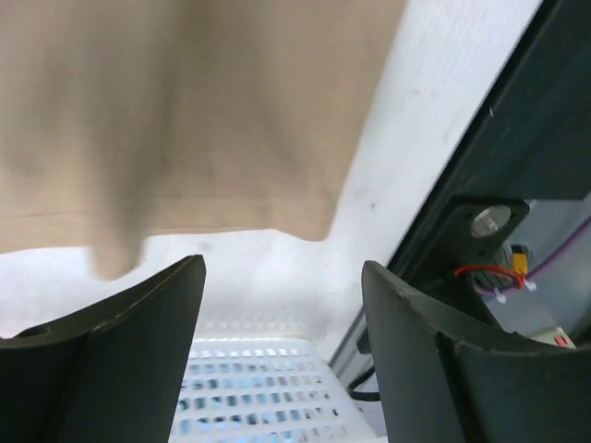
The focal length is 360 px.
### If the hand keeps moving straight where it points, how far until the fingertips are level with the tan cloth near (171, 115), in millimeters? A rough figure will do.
53 mm.

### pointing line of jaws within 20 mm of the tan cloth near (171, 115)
No.

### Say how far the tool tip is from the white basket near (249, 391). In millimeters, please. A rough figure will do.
154 mm.

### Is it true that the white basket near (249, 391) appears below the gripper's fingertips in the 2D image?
Yes.

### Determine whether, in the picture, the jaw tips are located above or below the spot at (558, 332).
Above.

